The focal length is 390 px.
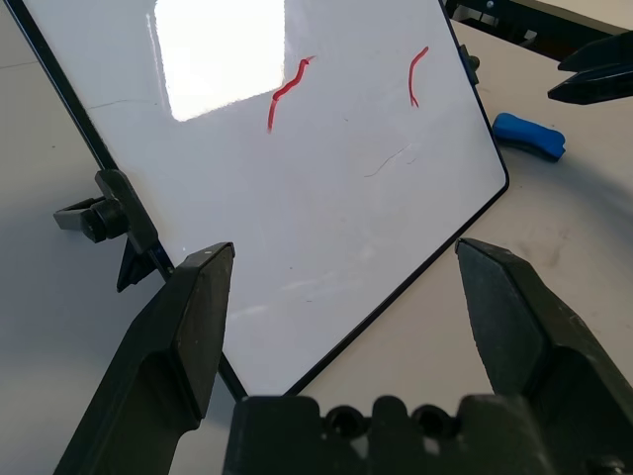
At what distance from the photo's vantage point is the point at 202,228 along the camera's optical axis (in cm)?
8.7

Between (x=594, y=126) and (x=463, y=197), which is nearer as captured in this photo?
(x=463, y=197)

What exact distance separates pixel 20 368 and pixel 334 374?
3.89 inches

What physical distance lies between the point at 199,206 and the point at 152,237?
0.013m

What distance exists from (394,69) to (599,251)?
0.117 metres

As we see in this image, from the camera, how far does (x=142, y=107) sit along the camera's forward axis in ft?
0.265

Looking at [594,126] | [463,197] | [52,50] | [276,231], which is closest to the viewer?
[52,50]

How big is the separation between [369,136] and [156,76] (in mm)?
65

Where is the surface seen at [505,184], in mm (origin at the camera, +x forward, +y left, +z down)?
(180, -87, -26)

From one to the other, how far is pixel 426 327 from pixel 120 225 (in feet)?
0.329

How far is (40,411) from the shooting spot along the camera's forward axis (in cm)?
11.5

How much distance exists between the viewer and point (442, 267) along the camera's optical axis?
149 mm

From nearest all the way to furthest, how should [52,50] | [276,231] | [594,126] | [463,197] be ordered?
[52,50]
[276,231]
[463,197]
[594,126]

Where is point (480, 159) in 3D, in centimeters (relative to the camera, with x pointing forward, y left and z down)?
(16.6, -6.9, -3.4)

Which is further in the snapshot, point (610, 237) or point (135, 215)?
point (610, 237)

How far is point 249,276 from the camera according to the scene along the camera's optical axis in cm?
9.4

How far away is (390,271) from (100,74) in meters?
0.092

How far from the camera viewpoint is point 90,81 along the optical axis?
2.95 inches

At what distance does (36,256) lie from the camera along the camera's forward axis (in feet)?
0.473

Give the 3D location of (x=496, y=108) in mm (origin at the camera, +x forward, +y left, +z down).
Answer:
(238, -109, -81)

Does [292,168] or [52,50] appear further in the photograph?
[292,168]

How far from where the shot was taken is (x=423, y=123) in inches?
5.59

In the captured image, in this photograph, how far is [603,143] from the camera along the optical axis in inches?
8.99
